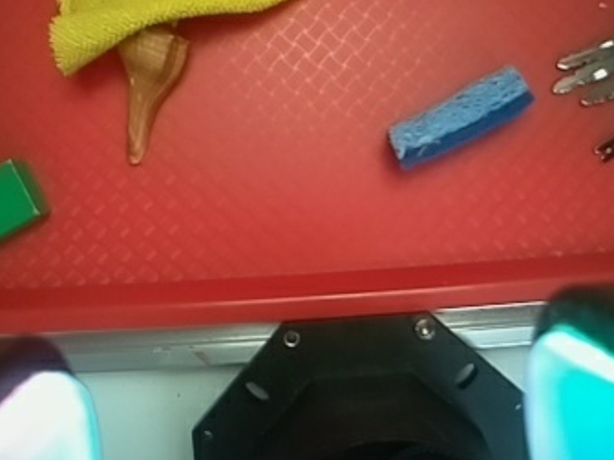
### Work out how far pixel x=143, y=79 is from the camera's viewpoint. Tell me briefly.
The distance between the lens and pixel x=143, y=79 is 26.4 centimeters.

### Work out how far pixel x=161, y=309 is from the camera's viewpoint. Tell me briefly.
The distance between the lens and pixel x=161, y=309 is 27.2 centimeters.

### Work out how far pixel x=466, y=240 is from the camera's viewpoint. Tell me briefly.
The distance between the lens and pixel x=466, y=240 is 28.5 centimeters.

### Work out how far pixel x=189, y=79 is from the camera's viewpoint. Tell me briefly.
The distance between the lens and pixel x=189, y=79 is 27.9 centimeters.

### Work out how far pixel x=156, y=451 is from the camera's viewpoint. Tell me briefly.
The distance between the lens and pixel x=156, y=451 is 28.9 centimeters.

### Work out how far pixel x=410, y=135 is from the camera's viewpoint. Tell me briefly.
The distance between the lens and pixel x=410, y=135 is 26.4 centimeters.

